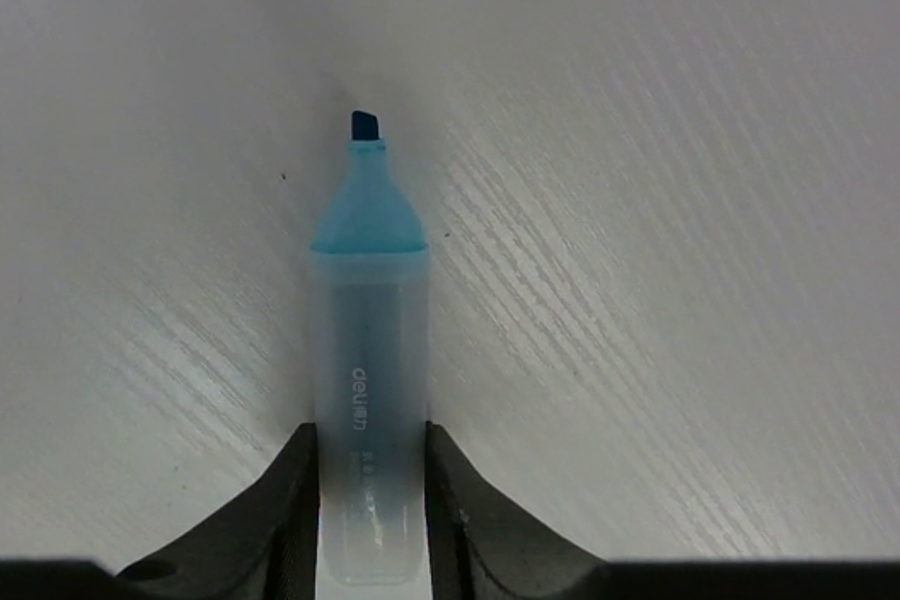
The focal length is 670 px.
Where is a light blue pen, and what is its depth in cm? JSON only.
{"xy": [370, 249], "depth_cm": 12.5}
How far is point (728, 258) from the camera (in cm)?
14.2
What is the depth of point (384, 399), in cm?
13.6
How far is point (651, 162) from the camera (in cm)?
13.5
